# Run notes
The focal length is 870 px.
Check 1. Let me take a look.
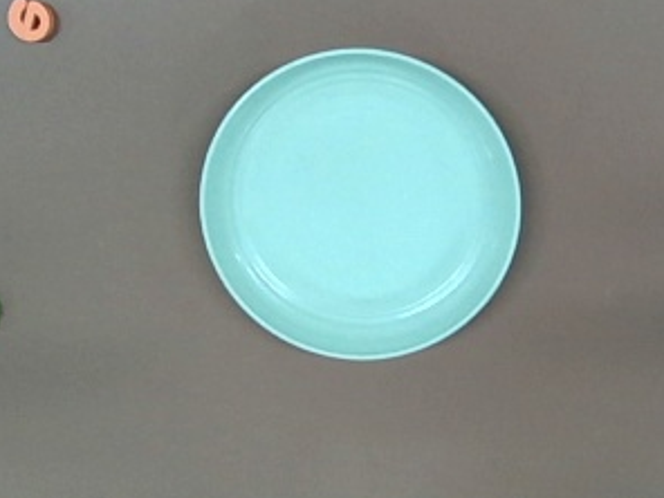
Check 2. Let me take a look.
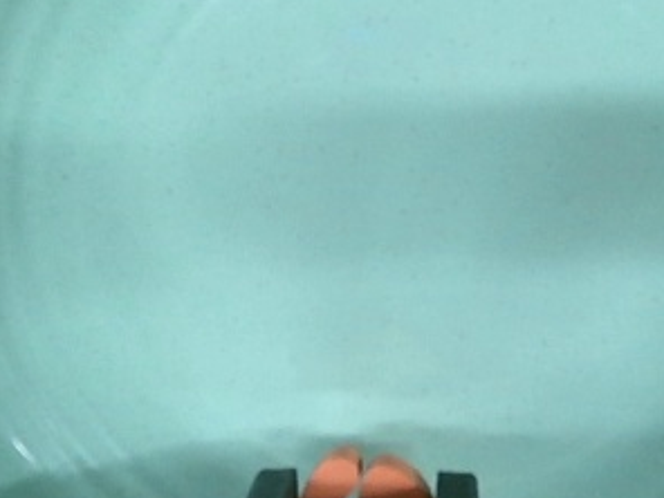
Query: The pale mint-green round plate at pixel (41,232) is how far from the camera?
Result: About 16.7 cm from the camera.
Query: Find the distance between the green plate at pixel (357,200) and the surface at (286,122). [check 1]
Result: Estimated: 6.7 cm.
